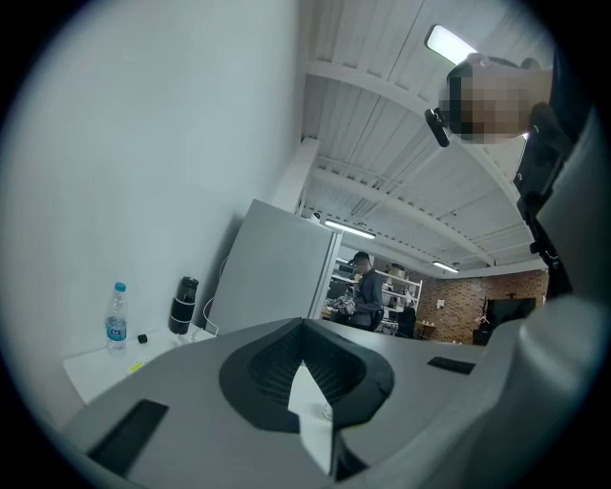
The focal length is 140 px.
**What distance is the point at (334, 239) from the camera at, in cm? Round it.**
I'd say 83 centimeters.

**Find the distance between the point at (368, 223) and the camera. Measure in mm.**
The camera is 3423 millimeters from the point at (368, 223).

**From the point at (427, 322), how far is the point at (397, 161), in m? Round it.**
I'd say 4.87 meters.

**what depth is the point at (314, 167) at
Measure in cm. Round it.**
The depth is 209 centimeters.

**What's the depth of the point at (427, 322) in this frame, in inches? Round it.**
Approximately 138 inches.

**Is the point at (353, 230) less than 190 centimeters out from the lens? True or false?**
false

